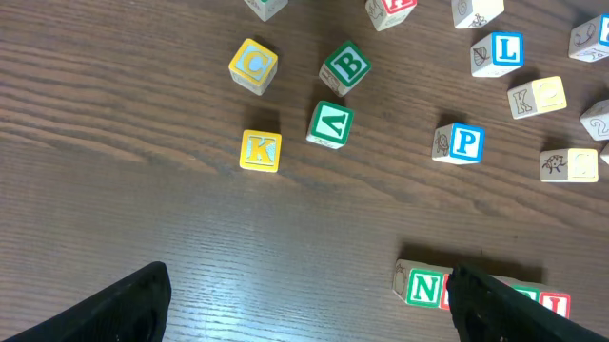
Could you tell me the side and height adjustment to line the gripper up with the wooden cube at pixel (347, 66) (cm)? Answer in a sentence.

3.4 centimeters right and 3.8 centimeters up should do it.

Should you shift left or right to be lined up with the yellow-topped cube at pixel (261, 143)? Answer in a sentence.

I'd say left.

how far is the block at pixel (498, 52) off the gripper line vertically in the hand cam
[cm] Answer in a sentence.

Go 4.7 centimeters up.

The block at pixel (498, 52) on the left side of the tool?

No.

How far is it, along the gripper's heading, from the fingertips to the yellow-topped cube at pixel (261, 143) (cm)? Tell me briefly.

Still 15.7 centimeters.

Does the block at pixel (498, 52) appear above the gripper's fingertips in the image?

Yes.

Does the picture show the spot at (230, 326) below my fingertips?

Yes.

